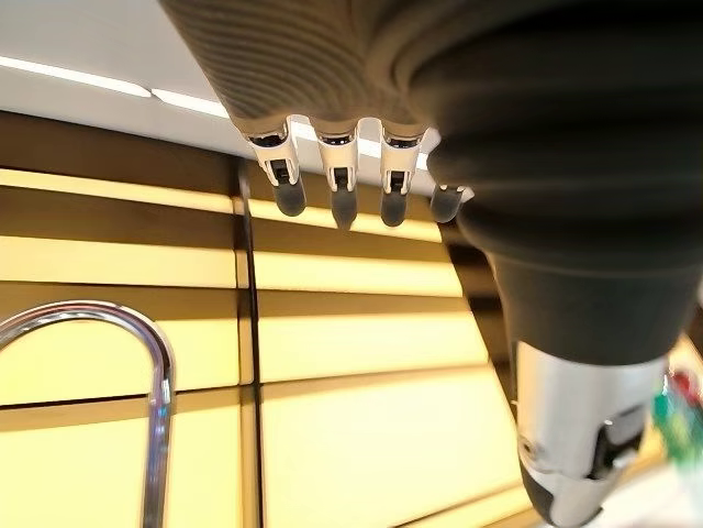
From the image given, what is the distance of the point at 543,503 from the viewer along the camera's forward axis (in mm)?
115

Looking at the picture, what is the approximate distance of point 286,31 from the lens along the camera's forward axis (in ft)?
0.226

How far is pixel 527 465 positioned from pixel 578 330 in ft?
0.196

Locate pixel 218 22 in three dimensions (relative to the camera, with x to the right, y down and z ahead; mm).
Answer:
(-28, -53, 70)

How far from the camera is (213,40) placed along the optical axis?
7.4cm

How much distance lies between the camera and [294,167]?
0.148m

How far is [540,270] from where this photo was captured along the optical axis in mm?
71

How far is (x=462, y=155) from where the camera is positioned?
65 millimetres

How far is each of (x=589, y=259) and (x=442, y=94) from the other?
0.129 feet

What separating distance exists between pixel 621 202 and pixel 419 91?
40 mm

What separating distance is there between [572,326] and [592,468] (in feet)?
0.168

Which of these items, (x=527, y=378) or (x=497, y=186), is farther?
(x=527, y=378)

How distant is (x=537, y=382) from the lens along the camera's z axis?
0.090 meters

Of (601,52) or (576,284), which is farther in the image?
(576,284)

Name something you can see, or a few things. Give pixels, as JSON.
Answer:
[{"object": "tap", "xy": [160, 398]}]

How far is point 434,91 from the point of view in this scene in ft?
0.206

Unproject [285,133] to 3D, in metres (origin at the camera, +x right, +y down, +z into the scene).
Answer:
(-0.025, -0.052, 0.119)

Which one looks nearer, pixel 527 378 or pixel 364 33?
pixel 364 33
